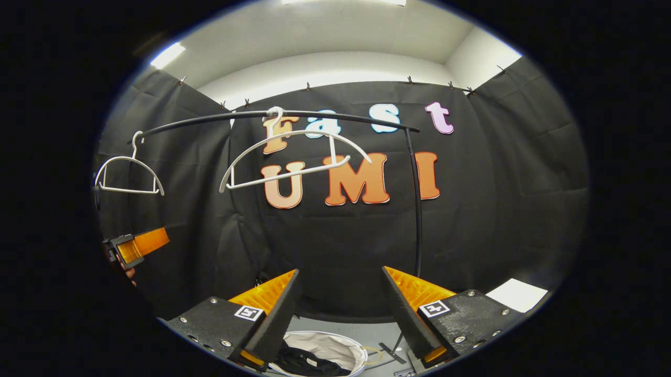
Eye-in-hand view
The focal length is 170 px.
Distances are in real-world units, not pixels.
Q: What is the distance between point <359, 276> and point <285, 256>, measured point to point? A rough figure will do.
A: 20 inches.
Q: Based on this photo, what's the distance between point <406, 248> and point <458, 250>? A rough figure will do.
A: 15 inches.
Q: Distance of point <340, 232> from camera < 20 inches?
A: No.
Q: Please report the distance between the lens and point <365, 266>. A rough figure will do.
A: 35 inches.
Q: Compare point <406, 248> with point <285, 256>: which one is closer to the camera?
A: Point <406, 248>.
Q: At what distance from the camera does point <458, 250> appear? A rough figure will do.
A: 31 inches.
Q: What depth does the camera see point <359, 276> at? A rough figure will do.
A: 36 inches.
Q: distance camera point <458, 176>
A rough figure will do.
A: 32 inches.
